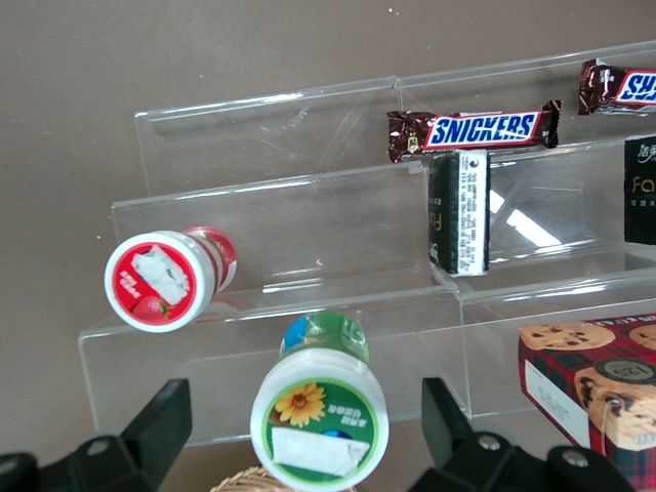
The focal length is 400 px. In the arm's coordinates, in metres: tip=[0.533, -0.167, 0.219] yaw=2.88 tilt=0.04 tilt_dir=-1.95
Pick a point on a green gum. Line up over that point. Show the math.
Green gum: at (319, 418)
Going straight down, the gripper lands at: (307, 382)
Offset right in the picture: about 0.004 m
Offset up in the picture: about -0.011 m
Picture right, in the arm's axes = (cos(yaw), sin(yaw)) = (cos(2.88), sin(2.88)) = (-0.966, 0.259)
Picture up, in the arm's axes = (-sin(yaw), cos(yaw)) = (-0.259, -0.966)
Move = offset right * picture right + offset up * picture up = 0.004 * (-0.966, 0.259) + (-0.011) * (-0.259, -0.966) = (-0.001, 0.012) m
Goal = tip + move = (0.533, -0.167) + (-0.001, 0.012) = (0.532, -0.155) m
Distance to move = sqrt((-0.001)^2 + 0.012^2) = 0.012 m
Lined up already (within 0.02 m)? 0.012 < 0.02, so yes
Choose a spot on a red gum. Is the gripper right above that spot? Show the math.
Red gum: at (163, 280)
Going straight down, the gripper lands at: (307, 382)
Offset right in the picture: about -0.078 m
Offset up in the picture: about 0.033 m
Picture right, in the arm's axes = (cos(yaw), sin(yaw)) = (cos(2.88), sin(2.88)) = (-0.966, 0.259)
Picture up, in the arm's axes = (-sin(yaw), cos(yaw)) = (-0.259, -0.966)
Move = offset right * picture right + offset up * picture up = -0.078 * (-0.966, 0.259) + 0.033 * (-0.259, -0.966) = (0.067, -0.052) m
Goal = tip + move = (0.533, -0.167) + (0.067, -0.052) = (0.600, -0.219) m
Distance to move = sqrt(0.067^2 + (-0.052)^2) = 0.085 m
Lined up (within 0.02 m)? 0.085 >= 0.02, so no
